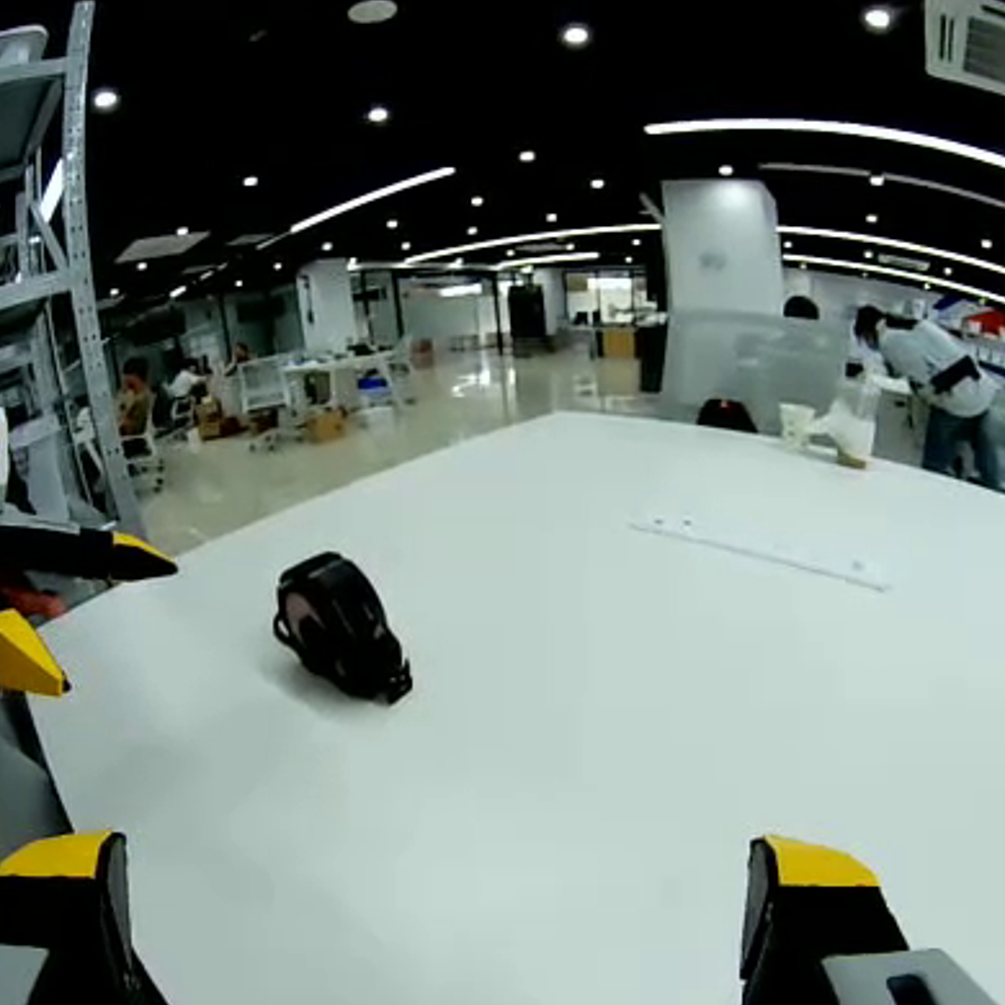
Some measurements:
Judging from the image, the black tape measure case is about 12 centimetres long.
